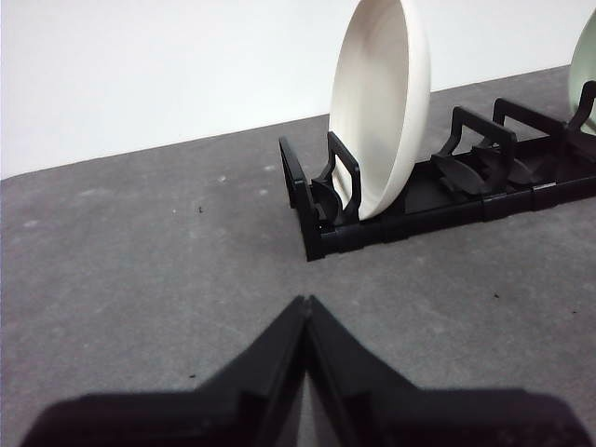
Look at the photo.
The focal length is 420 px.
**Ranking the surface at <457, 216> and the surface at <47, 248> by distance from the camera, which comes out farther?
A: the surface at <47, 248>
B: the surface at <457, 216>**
A

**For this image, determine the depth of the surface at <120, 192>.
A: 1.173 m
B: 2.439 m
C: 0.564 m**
C

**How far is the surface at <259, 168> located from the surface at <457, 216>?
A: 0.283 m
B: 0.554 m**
A

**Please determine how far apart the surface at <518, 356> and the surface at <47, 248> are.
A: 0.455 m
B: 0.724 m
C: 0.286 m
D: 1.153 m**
A

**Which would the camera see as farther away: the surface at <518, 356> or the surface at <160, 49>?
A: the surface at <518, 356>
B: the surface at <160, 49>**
B

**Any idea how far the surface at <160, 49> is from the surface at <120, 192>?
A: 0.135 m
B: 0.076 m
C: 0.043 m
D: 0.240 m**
D

